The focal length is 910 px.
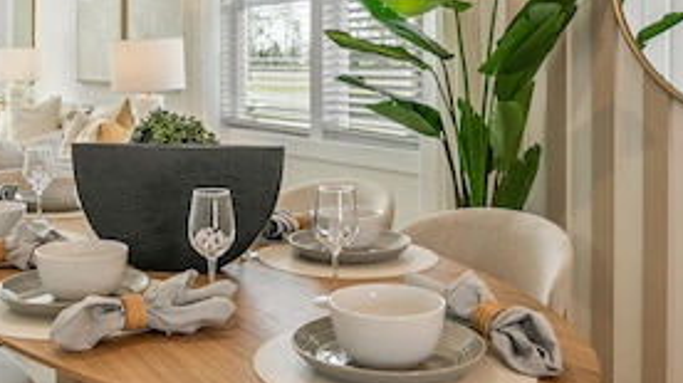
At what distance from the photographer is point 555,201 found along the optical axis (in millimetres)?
3257

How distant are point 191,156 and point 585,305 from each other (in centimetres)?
199

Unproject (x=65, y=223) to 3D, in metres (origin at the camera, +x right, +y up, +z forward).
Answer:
(-0.63, -0.07, 2.05)

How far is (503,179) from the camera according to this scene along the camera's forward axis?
10.0ft

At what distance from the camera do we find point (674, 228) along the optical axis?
9.46 ft

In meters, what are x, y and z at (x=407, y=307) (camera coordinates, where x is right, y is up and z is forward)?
(0.09, -0.15, 1.24)

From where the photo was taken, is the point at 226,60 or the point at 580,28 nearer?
the point at 580,28

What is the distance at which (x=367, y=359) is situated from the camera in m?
1.16

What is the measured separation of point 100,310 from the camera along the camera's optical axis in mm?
1257

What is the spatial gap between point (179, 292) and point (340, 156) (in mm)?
3137

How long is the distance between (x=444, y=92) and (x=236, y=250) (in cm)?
190

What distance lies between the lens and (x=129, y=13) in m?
6.24

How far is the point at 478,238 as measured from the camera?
2.27 m

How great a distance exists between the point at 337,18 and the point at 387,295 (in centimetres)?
340

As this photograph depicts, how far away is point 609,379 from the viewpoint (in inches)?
124

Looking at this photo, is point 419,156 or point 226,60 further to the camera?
point 226,60

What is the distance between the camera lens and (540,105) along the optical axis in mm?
3263

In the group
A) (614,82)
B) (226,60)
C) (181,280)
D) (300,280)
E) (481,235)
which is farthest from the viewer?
(226,60)

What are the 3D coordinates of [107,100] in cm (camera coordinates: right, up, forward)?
(-175, 69, 667)

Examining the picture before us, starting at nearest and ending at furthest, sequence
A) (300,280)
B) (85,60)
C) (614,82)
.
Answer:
(300,280)
(614,82)
(85,60)

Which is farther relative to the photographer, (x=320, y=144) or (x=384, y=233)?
(x=320, y=144)

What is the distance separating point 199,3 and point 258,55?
0.47 meters

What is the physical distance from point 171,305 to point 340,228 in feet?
0.98
